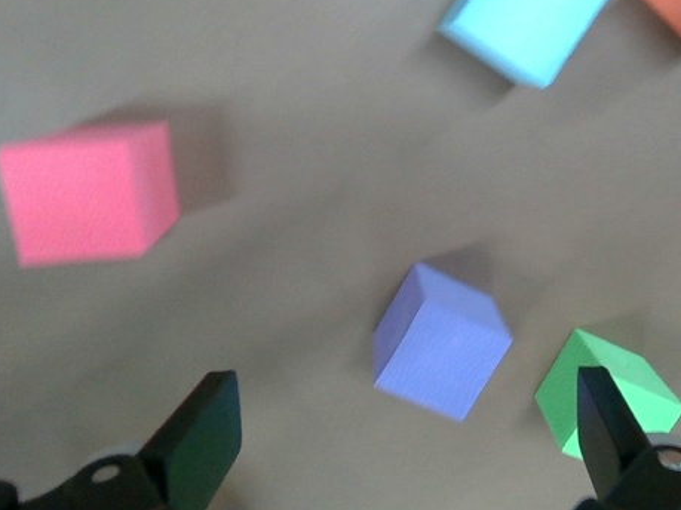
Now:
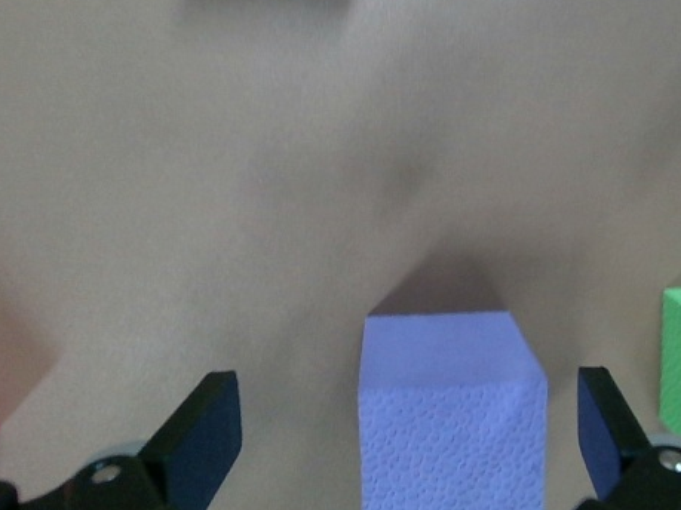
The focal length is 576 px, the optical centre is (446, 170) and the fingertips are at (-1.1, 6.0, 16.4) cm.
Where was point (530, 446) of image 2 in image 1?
[487, 367]
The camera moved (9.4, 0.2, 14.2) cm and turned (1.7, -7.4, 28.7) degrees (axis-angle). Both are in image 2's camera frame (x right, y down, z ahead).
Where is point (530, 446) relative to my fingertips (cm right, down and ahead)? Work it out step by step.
In image 1: (487, 367)
Lens distortion: small
Without the rotation = (487, 367) rotated by (-1.7, 7.4, -28.7) degrees = (659, 327)
Shift in x = 659 - 530 = 129 px
Pixels from centre = 659 - 446 = 213 px
Depth = (focal length × move right - pixels from centre × move ahead) / shift = (576 × 9.4 - 213 × 14.2) / 129 = (5414.4 - 3024.6) / 129 = 2389.8 / 129 = 18.5 cm
Right of the camera = (x - centre x) × depth / focal length = (530 - 446) × 18.5 / 576 = 2.7 cm
Down from the camera = (y - centre y) × depth / focal length = (446 - 170) × 18.5 / 576 = 8.9 cm
Offset = (right, down, depth) - fingertips = (2.7, 8.9, 18.5) - (-1.1, 6.0, 16.4) = (3.8, 2.9, 2.1) cm
If I closed now, would that point be between the fingertips? no
